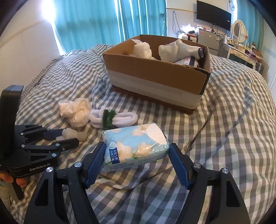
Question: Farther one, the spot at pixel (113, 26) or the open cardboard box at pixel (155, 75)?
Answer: spot at pixel (113, 26)

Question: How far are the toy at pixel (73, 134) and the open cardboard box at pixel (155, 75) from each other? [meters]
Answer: 0.181

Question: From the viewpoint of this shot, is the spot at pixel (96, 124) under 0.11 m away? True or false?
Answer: false

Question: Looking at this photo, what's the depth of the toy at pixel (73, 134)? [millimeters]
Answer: 168

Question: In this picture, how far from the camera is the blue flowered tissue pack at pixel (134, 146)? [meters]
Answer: 0.105

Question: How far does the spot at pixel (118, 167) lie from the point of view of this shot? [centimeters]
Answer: 9.9

